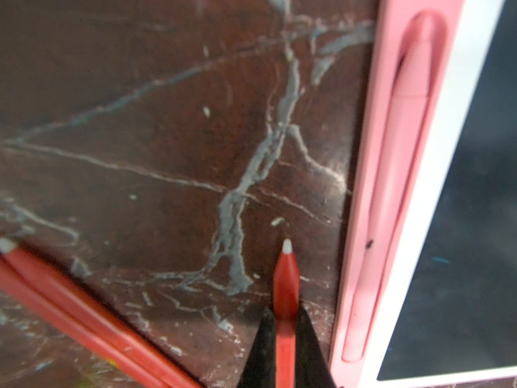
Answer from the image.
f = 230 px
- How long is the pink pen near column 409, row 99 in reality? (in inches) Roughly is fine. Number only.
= 5
